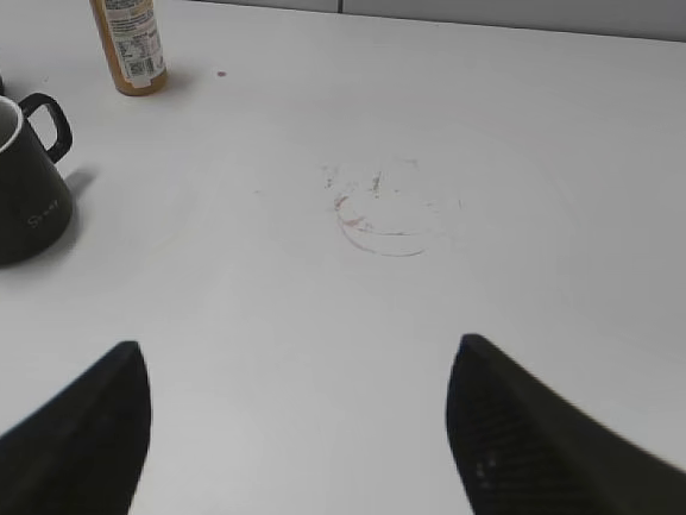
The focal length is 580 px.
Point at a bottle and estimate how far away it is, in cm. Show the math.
Pixel: (127, 24)
Opposite edges: (105, 50), (159, 39)
Apparent span = sqrt((159 - 105)^2 + (50 - 39)^2) = 55 px
Actual span: about 4.7 cm
Depth = focal length * actual span / apparent span = 580 * 4.7 / 55 = 49.6 cm
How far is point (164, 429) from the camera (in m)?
0.336
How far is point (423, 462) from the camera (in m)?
0.322
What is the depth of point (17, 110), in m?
0.390
